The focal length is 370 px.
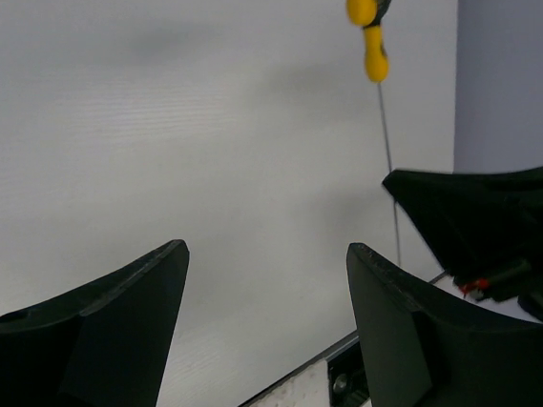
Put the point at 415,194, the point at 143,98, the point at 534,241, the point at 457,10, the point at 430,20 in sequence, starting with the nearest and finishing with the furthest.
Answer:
1. the point at 534,241
2. the point at 415,194
3. the point at 143,98
4. the point at 430,20
5. the point at 457,10

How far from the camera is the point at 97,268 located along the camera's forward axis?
299mm

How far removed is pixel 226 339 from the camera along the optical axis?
38.9 centimetres

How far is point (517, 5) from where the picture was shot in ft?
1.80

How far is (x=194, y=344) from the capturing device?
365 mm

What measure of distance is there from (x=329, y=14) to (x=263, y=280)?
0.31 meters

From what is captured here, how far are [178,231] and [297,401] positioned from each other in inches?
11.34

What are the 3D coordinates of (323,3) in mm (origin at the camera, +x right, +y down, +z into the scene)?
(57, -222, 412)

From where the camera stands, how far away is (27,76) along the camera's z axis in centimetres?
25.4

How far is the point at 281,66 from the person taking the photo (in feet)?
1.27

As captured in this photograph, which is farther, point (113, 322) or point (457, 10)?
point (457, 10)

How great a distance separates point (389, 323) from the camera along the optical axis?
9.2 cm

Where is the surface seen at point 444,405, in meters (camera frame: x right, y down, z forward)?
(0.031, 0.036, 0.065)

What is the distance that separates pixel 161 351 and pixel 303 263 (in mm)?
334

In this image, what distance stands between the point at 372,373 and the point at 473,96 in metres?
0.64

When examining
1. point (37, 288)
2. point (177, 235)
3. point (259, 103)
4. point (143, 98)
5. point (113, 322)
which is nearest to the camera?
point (113, 322)

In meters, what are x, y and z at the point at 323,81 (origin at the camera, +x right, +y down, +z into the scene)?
(0.059, -0.140, 0.427)

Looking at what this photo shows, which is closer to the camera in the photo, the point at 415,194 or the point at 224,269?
the point at 415,194

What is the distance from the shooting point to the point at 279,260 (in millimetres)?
421

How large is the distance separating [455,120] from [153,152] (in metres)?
0.56

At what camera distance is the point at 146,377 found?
10.7 centimetres

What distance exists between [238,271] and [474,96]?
51.2cm

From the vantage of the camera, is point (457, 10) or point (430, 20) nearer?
point (430, 20)
